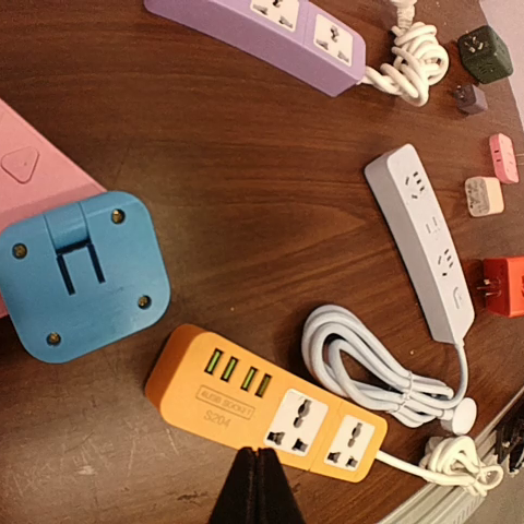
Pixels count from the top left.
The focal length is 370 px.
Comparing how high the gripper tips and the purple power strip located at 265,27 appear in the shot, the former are lower.
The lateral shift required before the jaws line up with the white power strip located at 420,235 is 4.9 inches right.
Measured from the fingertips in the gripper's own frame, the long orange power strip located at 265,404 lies 0.2 inches right, 2.0 inches down and 2.9 inches forward.
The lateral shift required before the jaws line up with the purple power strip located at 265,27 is 0.2 inches right.
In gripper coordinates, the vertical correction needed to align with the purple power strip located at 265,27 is 5.7 inches up.
